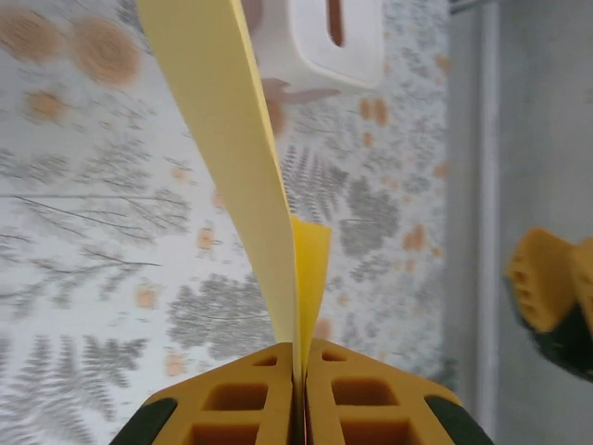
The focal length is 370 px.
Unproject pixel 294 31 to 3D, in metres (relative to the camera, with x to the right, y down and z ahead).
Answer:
(0.001, -0.122, 0.232)

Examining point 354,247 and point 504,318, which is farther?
point 504,318

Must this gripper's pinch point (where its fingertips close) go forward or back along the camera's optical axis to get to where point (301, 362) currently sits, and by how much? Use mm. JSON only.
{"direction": "back", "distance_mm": 18}

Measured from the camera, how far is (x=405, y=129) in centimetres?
55.4

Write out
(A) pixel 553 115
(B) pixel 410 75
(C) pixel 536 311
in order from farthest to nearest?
(A) pixel 553 115 > (B) pixel 410 75 > (C) pixel 536 311

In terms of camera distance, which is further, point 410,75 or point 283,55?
point 410,75

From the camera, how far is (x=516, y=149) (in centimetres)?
70.7

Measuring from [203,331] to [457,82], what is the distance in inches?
27.56

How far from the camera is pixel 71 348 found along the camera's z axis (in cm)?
21.9

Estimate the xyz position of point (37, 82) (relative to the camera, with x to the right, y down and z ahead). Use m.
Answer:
(-0.144, -0.079, 0.204)

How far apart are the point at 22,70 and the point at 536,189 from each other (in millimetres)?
783

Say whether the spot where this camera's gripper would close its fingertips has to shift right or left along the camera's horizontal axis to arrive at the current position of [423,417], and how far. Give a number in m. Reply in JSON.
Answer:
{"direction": "right", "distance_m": 0.019}

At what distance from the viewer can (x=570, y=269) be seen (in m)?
0.216

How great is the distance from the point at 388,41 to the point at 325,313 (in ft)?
1.261

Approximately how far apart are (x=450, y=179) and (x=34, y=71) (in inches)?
26.63

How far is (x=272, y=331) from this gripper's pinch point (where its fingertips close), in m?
0.261

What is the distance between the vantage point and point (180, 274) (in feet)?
0.896

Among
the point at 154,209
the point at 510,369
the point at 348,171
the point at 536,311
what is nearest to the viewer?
the point at 536,311

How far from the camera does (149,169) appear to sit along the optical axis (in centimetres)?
25.3

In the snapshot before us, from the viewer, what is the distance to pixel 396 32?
527mm

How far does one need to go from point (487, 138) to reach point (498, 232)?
0.622ft

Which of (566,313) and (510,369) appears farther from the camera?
(510,369)

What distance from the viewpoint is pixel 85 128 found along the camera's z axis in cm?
22.2

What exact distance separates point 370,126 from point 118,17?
0.322 m

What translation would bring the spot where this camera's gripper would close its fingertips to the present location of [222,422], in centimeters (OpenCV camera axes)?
(-1.3, -0.3, -3.5)

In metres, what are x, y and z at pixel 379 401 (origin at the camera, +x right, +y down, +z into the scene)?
(0.017, 0.035, 0.071)

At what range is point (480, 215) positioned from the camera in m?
0.735
